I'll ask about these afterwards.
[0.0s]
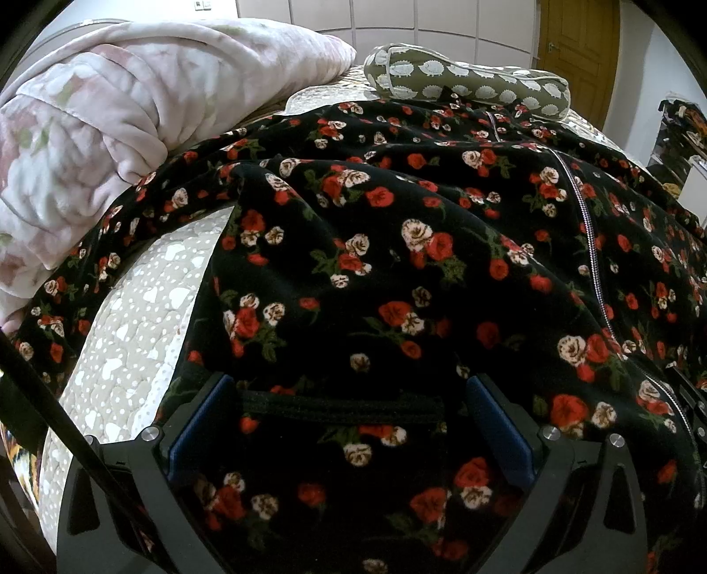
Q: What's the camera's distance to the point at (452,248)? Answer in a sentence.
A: The camera depth at the point at (452,248) is 11.7 cm.
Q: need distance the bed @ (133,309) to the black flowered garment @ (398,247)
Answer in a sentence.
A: The bed @ (133,309) and the black flowered garment @ (398,247) are 17.7 cm apart.
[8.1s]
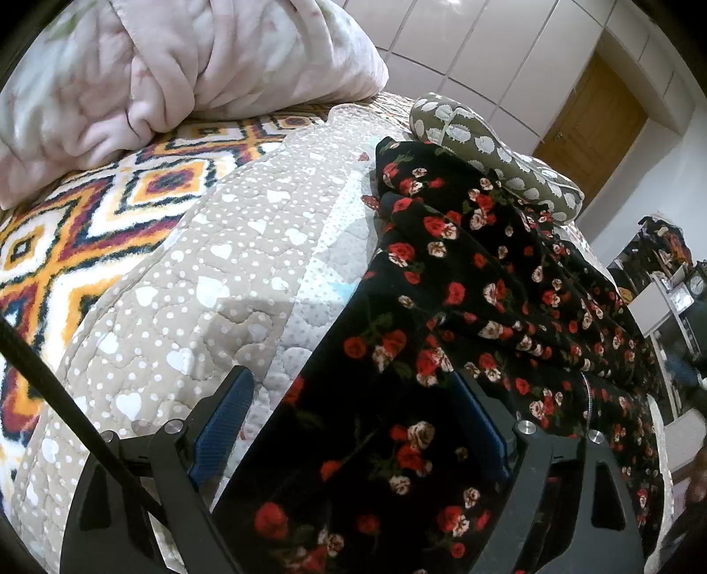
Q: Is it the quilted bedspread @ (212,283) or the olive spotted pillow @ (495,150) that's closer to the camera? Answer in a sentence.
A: Looking at the quilted bedspread @ (212,283) and the olive spotted pillow @ (495,150), what sits nearer the lens is the quilted bedspread.
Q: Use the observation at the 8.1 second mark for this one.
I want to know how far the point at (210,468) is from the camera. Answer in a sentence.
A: Measured from the camera, the point at (210,468) is 6.3 cm away.
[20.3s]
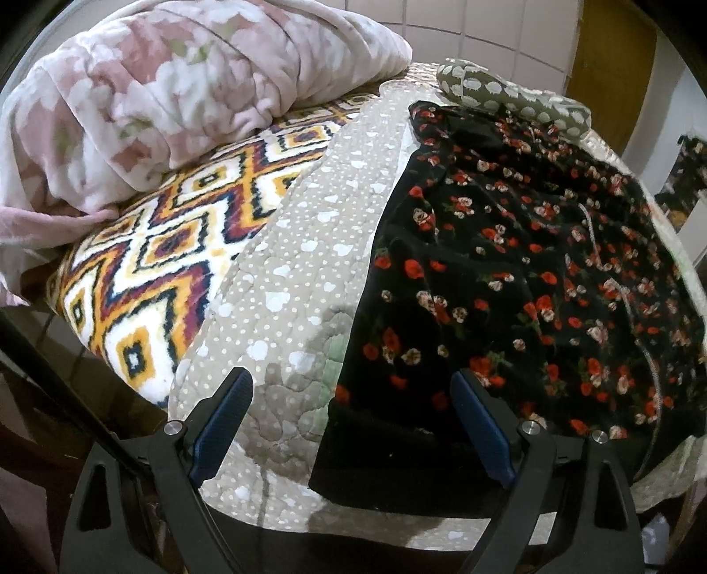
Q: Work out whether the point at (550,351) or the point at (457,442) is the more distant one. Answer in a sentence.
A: In this photo, of the point at (550,351) and the point at (457,442), the more distant one is the point at (550,351).
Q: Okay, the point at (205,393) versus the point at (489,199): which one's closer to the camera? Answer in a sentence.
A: Between the point at (489,199) and the point at (205,393), the nearer to the camera turns out to be the point at (205,393).
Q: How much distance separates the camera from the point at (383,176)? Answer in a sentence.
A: From the lens, the point at (383,176) is about 27.2 cm away.
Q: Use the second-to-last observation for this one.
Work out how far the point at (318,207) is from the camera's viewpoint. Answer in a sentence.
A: The distance between the camera and the point at (318,207) comes out to 20.0 cm.
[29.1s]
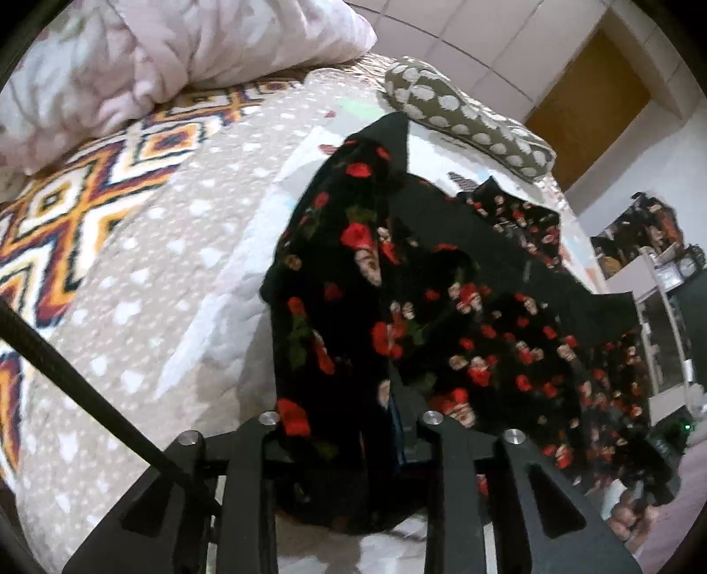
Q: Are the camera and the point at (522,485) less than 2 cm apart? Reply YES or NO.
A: NO
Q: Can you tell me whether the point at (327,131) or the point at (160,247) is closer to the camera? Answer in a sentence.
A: Between the point at (327,131) and the point at (160,247), the one closer to the camera is the point at (160,247).
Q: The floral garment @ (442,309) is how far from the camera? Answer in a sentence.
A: In camera coordinates, the floral garment @ (442,309) has a depth of 16.4 cm.
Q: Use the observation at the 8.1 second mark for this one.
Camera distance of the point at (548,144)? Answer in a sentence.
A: The camera is separated from the point at (548,144) by 185.4 cm.
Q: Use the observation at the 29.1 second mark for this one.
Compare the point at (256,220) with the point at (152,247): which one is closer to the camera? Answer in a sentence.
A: When the point at (256,220) and the point at (152,247) are compared by distance to the camera, the closer is the point at (152,247).
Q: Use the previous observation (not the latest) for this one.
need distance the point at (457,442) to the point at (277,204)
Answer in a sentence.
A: The point at (277,204) lies at a distance from the point at (457,442) of about 25.3 cm.
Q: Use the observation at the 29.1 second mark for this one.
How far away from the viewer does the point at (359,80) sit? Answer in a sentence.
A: From the lens, the point at (359,80) is about 47.4 cm away.
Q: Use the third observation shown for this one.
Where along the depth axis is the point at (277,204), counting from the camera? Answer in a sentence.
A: The point at (277,204) sits 25.7 cm from the camera.
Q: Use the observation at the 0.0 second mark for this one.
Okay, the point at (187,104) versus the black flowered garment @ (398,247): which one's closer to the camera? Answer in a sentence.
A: Of the point at (187,104) and the black flowered garment @ (398,247), the one in front from the camera's view is the black flowered garment @ (398,247).
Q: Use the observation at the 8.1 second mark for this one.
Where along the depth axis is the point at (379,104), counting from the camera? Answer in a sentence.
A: The point at (379,104) has a depth from the camera of 68.8 cm.
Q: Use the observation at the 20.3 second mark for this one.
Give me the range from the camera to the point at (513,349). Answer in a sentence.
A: Looking through the camera, the point at (513,349) is about 14.8 cm away.
